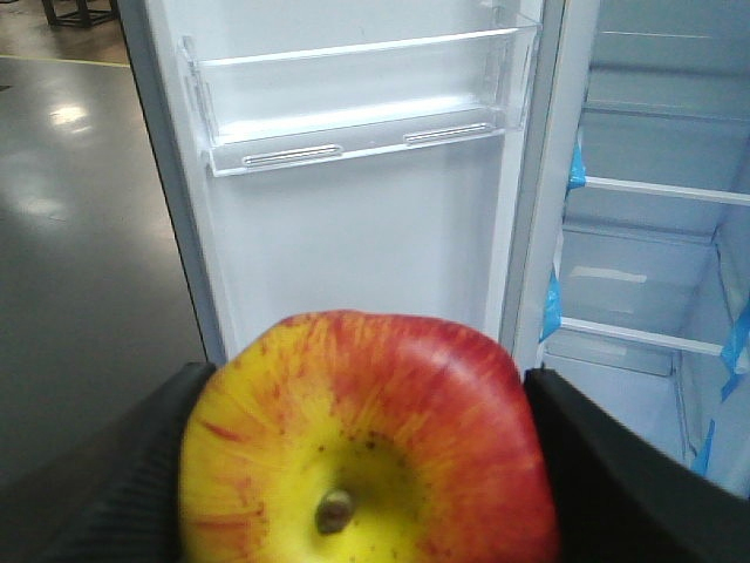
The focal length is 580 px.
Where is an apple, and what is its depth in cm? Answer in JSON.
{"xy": [360, 436], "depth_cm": 9.2}
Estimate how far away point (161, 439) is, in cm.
8.6
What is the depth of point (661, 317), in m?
1.29
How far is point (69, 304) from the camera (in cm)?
209.7
